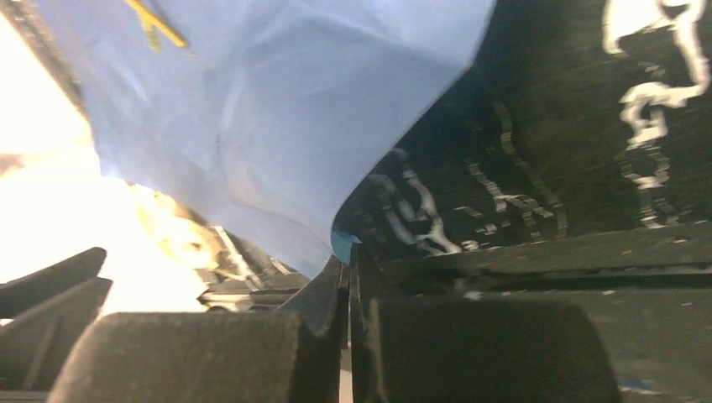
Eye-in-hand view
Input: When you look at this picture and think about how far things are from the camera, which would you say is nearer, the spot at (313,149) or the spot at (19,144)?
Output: spot at (313,149)
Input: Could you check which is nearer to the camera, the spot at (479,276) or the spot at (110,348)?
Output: spot at (110,348)
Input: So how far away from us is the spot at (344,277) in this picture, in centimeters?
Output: 10.5
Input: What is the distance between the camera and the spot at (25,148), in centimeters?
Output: 48.0
